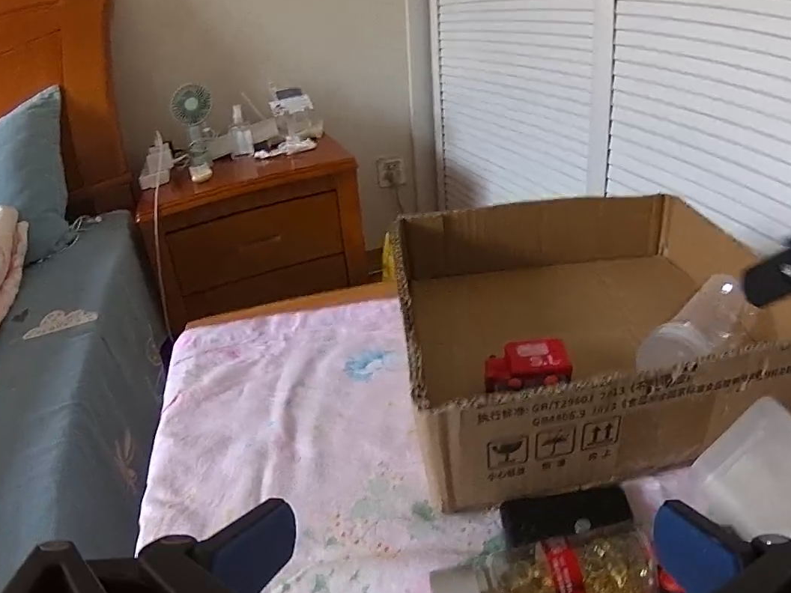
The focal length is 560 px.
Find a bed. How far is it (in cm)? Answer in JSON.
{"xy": [32, 357], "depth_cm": 58.6}
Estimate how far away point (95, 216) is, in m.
0.994
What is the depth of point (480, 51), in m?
1.143
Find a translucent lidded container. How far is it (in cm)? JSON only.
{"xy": [781, 477], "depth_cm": 23.8}
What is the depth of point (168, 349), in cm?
106.8
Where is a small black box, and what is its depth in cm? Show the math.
Position in the image: (568, 514)
Endpoints: (501, 526), (628, 501)
Size in pixels = sqrt((628 - 501)^2 + (526 - 501)^2) = 129 px
Physical size: about 6.9 cm
Depth = focal length * physical size / size in pixels = 560 * 6.9 / 129 = 30.0 cm
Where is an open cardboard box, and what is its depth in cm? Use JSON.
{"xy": [631, 439], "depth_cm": 28.3}
